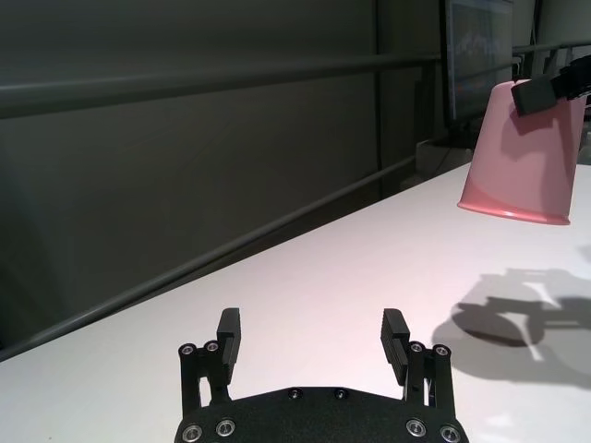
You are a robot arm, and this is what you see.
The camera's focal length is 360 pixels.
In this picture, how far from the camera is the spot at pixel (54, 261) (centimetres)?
~72.9 cm
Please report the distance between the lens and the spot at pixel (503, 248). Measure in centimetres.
~42.7 cm
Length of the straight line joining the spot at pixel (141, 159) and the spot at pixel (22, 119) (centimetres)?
~22.7 cm
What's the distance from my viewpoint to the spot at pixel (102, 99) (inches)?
~21.3 in
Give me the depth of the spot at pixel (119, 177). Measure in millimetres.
~786 mm
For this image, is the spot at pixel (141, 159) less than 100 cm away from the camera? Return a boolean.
true
